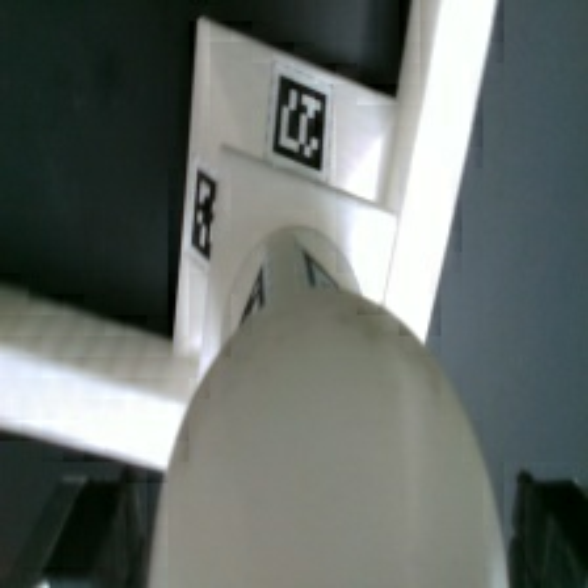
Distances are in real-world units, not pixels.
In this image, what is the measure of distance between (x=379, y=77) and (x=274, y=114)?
0.050 metres

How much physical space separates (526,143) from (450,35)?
0.070 meters

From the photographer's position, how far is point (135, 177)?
18.3cm

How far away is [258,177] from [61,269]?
11.5 centimetres

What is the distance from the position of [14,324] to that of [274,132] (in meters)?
0.120

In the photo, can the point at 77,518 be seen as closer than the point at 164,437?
Yes

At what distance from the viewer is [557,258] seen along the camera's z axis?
21.0 centimetres

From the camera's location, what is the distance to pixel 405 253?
16.9 centimetres

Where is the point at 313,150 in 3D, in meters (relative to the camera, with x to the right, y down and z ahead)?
(0.006, -0.031, 0.166)

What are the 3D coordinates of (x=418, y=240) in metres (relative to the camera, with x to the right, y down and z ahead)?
(0.049, -0.011, 0.168)

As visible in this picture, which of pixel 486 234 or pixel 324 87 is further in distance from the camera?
pixel 486 234

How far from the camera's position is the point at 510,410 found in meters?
0.227

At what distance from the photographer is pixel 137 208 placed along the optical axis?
0.186 metres

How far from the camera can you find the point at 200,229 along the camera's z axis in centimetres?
17.6

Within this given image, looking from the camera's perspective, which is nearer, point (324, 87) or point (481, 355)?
point (324, 87)

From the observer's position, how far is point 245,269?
4.93 inches

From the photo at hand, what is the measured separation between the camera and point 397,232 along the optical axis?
0.168 m

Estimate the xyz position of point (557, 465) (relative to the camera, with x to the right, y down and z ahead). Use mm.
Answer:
(149, 57, 238)

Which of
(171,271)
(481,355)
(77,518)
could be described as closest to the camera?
(77,518)

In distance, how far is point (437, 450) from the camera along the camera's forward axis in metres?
0.063

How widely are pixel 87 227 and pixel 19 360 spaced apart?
4.1 centimetres

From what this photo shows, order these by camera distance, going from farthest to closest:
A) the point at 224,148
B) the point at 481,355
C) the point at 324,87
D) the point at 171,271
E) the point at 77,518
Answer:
the point at 481,355
the point at 171,271
the point at 324,87
the point at 224,148
the point at 77,518

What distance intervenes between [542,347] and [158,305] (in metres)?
0.197
